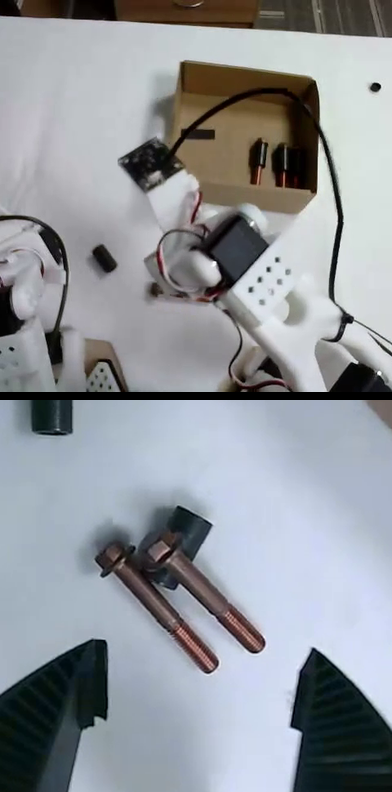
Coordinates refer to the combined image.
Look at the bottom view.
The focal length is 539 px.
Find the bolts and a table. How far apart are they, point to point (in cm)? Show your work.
Bolts: at (162, 609), depth ≈ 23.0 cm
Table: at (252, 403), depth ≈ 22.5 cm
Difference in the image plane ≈ 9.4 cm
Depth difference = 23.0 - 22.5 = 0.5 cm
Distance = sqrt(difference in the image plane^2 + depth difference^2) = sqrt(9.4^2 + 0.5^2) = 9.4 cm
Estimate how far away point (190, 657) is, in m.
0.239
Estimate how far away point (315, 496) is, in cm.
23.0
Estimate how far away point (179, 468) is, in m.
0.231
